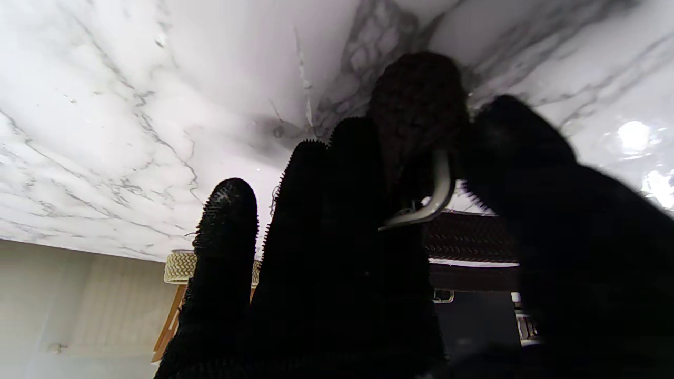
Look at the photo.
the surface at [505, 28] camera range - 8 centimetres.
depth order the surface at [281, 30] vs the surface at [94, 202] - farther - The surface at [94, 202].
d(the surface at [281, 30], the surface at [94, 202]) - 21 centimetres.
